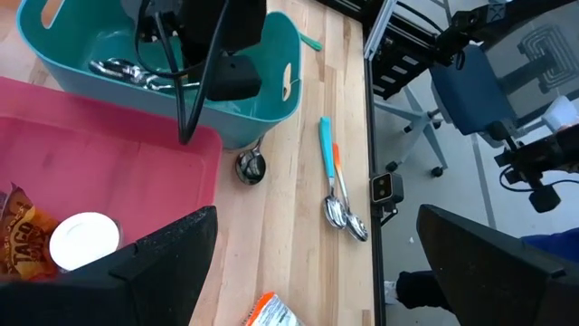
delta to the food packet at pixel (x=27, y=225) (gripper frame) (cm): left by 21.8 / down by 6.7 / forward by 10.1
